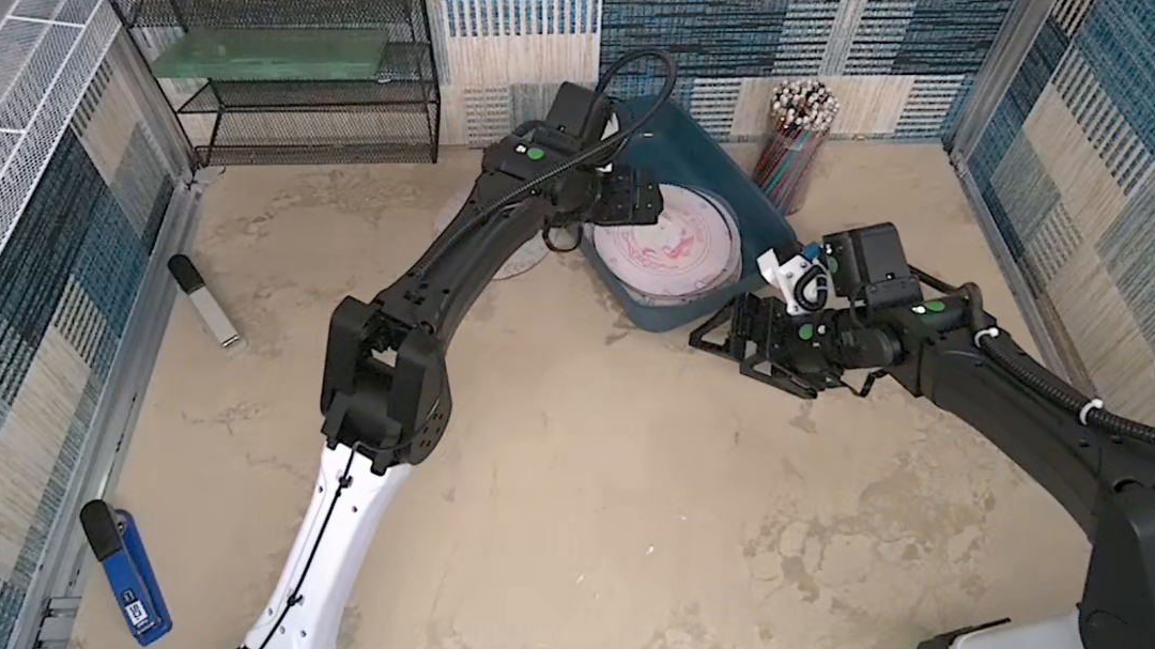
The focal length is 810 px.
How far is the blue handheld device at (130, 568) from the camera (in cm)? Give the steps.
Actual size ≈ 16.1 cm
Edge pixels: (94, 497), (165, 639)
Apparent size = √((165 − 94)² + (639 − 497)²) = 159 px
Depth = focal length × actual size / apparent size = 810 × 16.1 / 159 = 82.0 cm
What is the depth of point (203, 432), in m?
0.96
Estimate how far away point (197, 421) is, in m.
0.96
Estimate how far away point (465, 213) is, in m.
0.71
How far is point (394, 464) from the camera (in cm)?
64.2
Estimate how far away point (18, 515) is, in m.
0.87
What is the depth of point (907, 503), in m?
0.89
